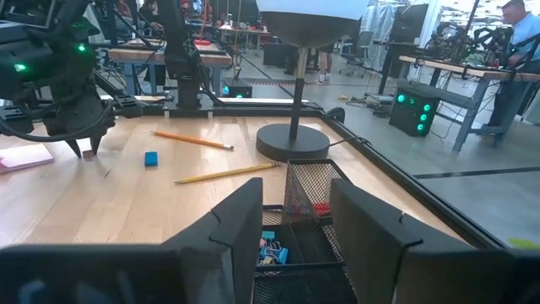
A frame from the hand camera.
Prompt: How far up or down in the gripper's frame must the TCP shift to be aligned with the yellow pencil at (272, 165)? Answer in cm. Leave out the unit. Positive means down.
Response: 14

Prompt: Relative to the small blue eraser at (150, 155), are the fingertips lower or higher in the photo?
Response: Lower.

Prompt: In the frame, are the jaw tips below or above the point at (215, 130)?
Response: Below.

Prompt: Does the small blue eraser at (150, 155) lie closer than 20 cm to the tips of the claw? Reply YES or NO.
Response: NO.

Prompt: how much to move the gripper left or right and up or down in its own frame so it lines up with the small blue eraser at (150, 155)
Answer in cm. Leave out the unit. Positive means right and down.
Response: -22, 12

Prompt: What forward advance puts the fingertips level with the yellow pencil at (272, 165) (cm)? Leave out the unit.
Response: 36

